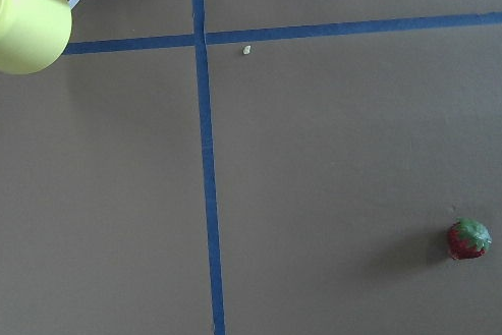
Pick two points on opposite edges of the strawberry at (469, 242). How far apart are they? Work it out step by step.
Physical size ≈ 3.1 cm
Edge pixels: (468, 219), (471, 257)
Size in the image = √((471 − 468)² + (257 − 219)²) = 38 px
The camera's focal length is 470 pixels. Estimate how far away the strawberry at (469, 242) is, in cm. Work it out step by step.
Depth = focal length × physical size / size in the image = 470 × 3.1 / 38 = 38.3 cm
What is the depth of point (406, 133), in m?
0.402
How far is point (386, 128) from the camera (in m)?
0.402
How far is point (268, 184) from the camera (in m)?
0.409
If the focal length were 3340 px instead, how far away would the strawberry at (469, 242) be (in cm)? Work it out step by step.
Depth = focal length × physical size / size in the image = 3340 × 3.1 / 38 = 272.5 cm
